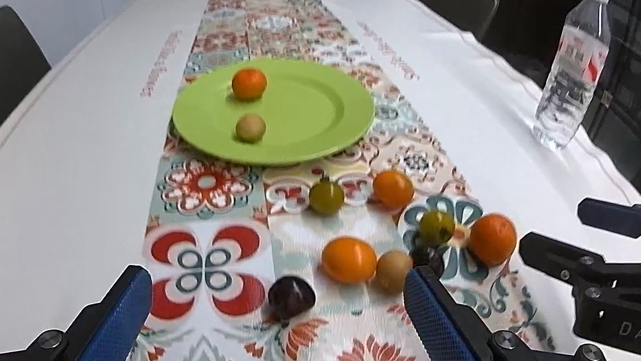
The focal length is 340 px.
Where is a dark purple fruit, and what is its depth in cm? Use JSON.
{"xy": [292, 296], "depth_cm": 19.7}
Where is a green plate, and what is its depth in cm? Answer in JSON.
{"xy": [314, 109], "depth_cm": 37.8}
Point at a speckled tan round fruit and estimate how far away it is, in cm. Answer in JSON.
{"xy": [249, 127], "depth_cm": 32.2}
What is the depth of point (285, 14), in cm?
69.5
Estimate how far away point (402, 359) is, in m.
0.180
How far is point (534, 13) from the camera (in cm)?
165.7
